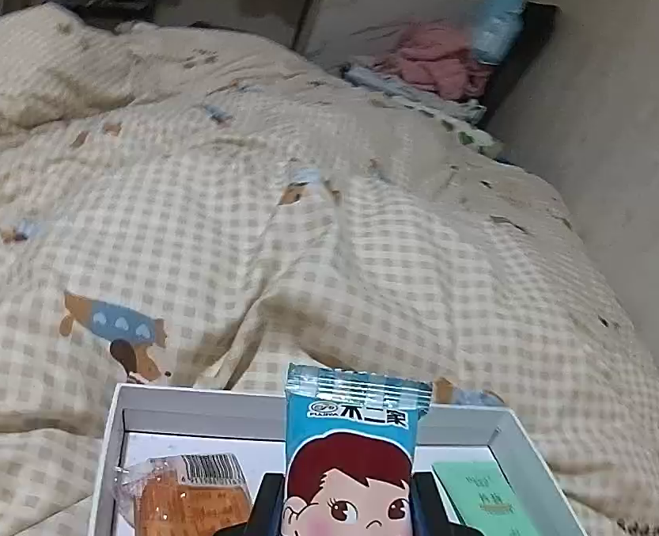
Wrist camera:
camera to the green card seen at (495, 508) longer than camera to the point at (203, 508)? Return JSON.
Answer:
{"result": true}
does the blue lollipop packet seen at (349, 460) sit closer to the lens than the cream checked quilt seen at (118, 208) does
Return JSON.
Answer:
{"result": true}
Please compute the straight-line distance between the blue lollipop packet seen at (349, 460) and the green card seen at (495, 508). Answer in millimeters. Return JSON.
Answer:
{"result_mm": 210}
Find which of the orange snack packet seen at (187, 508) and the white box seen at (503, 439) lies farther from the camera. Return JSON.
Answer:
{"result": "white box"}
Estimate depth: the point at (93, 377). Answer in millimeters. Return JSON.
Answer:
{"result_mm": 252}
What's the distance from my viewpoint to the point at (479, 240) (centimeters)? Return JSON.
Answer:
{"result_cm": 46.1}
